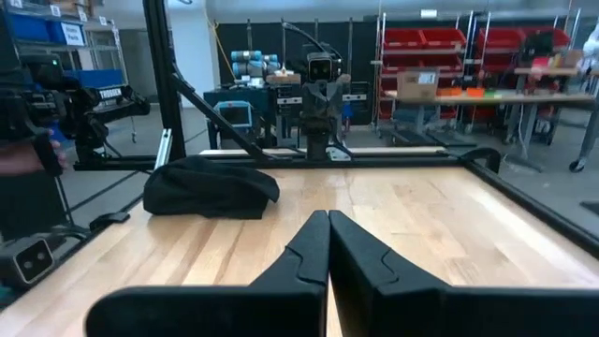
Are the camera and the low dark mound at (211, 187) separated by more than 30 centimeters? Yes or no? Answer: Yes.
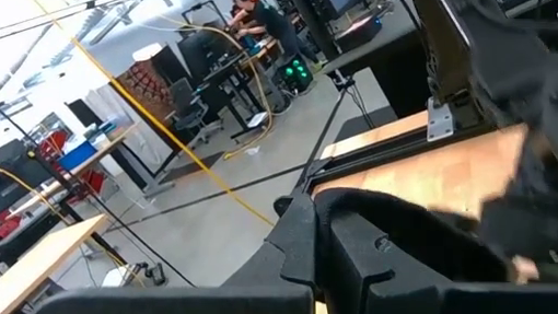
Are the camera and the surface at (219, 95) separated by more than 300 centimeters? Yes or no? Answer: Yes.
